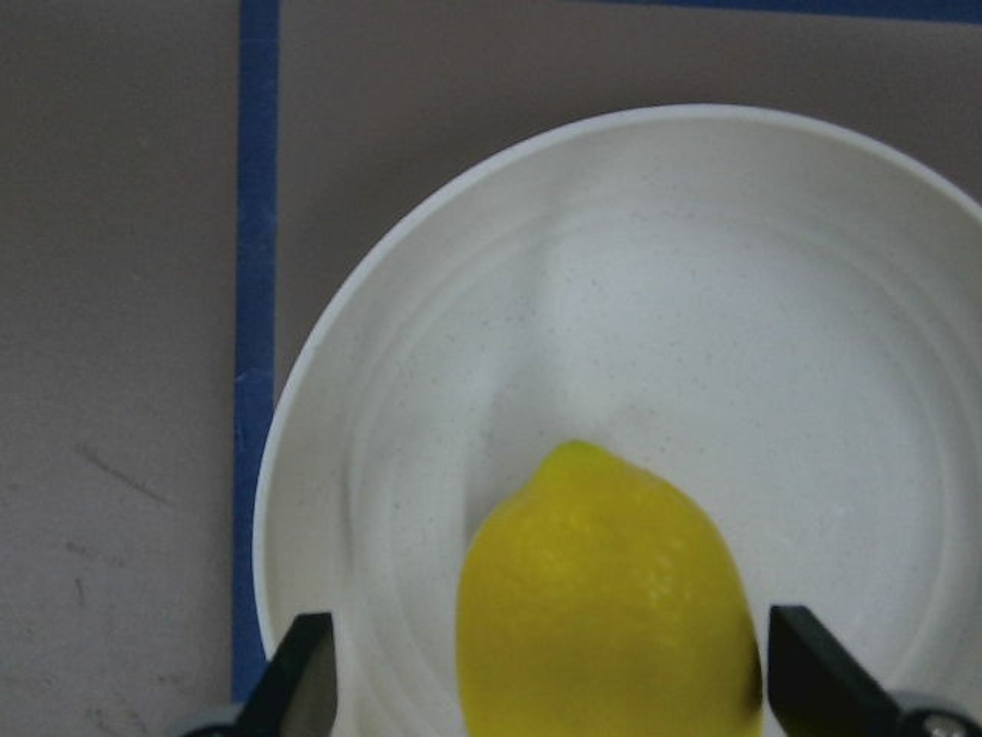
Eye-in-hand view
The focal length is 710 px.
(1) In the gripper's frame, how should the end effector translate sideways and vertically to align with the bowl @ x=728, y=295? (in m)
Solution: You'd move 0.047 metres right and 0.073 metres up.
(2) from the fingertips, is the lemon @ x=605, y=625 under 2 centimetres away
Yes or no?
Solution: no
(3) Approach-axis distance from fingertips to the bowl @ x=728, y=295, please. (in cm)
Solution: Approximately 2.7 centimetres.
